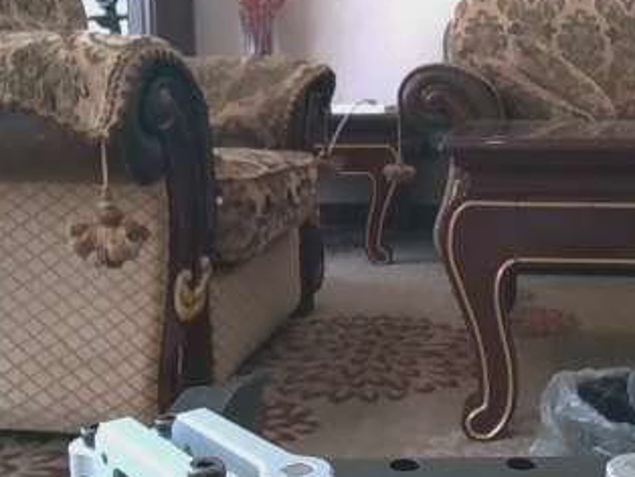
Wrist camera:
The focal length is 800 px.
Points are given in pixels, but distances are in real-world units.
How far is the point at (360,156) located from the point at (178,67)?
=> From the point at (360,156) to the point at (178,67) it is 146 centimetres.
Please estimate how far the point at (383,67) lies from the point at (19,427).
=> Taking depth into account, the point at (383,67) and the point at (19,427) are 239 centimetres apart.
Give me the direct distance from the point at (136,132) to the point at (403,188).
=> The Euclidean distance from the point at (136,132) to the point at (403,188) measures 159 centimetres.
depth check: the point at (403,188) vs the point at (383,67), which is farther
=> Checking the point at (403,188) against the point at (383,67), the farther from the camera turns out to be the point at (383,67).
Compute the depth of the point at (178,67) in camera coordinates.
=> From the viewpoint of this photo, the point at (178,67) is 117 centimetres away.
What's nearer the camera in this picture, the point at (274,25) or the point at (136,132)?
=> Of the point at (274,25) and the point at (136,132), the shallower in depth is the point at (136,132).
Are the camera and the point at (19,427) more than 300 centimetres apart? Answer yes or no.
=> No
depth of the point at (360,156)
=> From the viewpoint of this photo, the point at (360,156) is 260 centimetres away.
